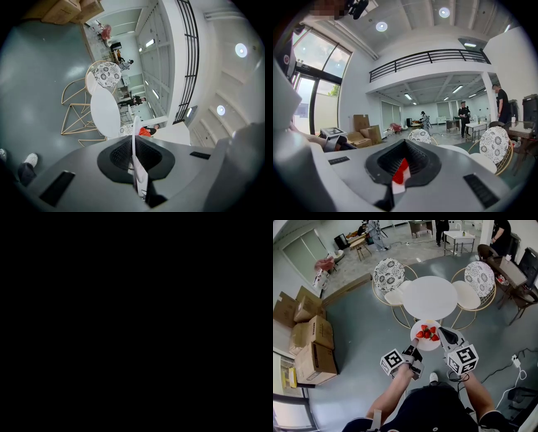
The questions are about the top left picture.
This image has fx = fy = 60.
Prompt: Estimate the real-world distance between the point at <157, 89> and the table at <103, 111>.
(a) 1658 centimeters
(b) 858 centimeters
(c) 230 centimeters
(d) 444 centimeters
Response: d

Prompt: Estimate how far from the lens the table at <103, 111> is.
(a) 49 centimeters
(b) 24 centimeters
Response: a

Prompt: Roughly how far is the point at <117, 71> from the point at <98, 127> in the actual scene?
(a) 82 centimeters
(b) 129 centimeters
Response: a

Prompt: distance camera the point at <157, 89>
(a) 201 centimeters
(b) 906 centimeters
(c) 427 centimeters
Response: c

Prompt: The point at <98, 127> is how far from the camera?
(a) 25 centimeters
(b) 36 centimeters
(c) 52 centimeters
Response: b

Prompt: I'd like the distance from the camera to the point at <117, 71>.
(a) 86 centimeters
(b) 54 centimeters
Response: a

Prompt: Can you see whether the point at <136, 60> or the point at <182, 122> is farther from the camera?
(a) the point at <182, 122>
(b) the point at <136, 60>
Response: b

